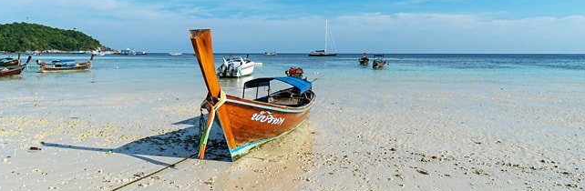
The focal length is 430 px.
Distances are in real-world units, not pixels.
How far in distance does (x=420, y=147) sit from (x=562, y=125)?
5793 millimetres

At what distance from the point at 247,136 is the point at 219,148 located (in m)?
0.93

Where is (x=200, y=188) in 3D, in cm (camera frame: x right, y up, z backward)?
(-143, -144, -651)

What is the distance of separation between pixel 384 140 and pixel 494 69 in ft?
153

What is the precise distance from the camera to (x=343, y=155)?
8856 millimetres

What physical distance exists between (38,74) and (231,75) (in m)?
16.9

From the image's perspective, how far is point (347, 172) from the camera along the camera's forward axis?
7.70m

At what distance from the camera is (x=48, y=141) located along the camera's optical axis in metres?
9.05

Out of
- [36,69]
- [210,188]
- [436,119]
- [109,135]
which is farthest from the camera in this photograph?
[36,69]

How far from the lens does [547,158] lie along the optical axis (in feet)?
29.9

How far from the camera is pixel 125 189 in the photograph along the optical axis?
6.30 meters

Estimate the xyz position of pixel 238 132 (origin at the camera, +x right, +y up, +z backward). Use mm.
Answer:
(-1021, -690, -7981)

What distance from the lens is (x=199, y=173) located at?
7.29m

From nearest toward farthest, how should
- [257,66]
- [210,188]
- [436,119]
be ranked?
[210,188]
[436,119]
[257,66]

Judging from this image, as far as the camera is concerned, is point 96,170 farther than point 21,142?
No

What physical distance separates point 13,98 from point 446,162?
1665 cm

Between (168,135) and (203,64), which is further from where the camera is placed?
(168,135)

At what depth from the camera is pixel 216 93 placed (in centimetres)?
729

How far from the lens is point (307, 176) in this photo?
7347 millimetres

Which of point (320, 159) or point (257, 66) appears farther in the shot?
point (257, 66)

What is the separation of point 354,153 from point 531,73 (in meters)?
41.6

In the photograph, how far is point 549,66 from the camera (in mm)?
61565

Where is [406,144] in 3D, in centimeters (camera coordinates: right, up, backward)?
(258, -111, -1014)
